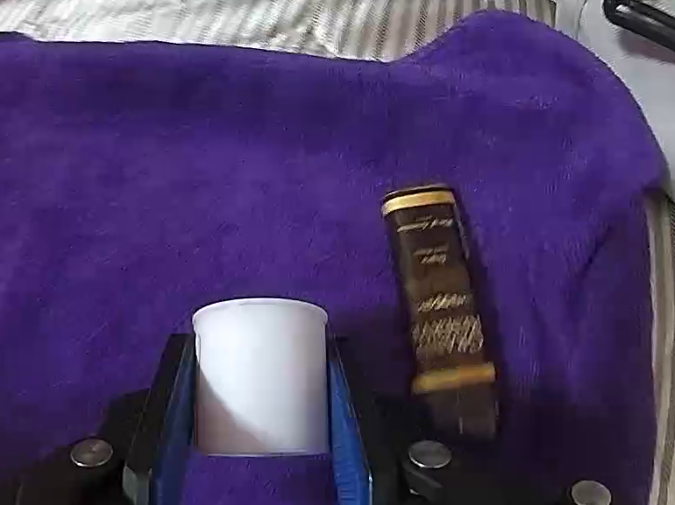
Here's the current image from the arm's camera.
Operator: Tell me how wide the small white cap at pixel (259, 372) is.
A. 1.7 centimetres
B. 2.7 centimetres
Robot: B.
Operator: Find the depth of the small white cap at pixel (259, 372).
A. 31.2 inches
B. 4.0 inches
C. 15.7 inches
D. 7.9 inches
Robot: B.
